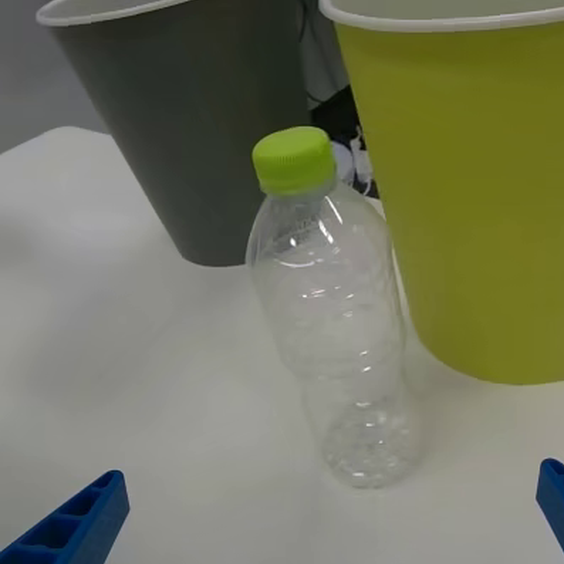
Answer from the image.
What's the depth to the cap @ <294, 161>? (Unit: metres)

Roughly 0.209 metres from the viewpoint.

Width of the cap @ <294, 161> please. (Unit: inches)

About 1.2 inches.

